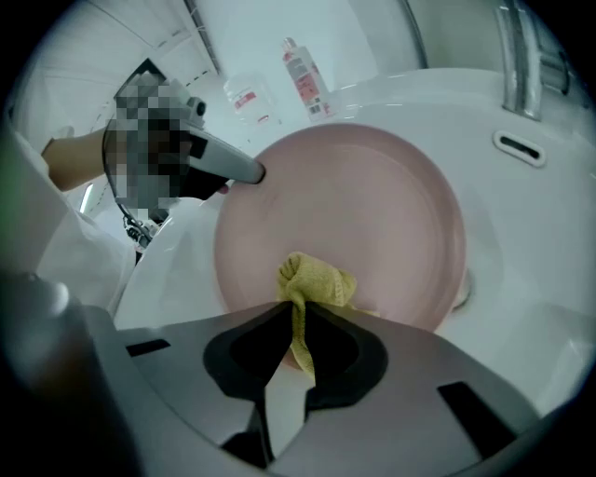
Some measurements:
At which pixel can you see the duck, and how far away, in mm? I can't find the duck in this picture.
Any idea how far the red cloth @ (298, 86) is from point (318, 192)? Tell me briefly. I can't spot any red cloth.
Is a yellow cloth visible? Yes.
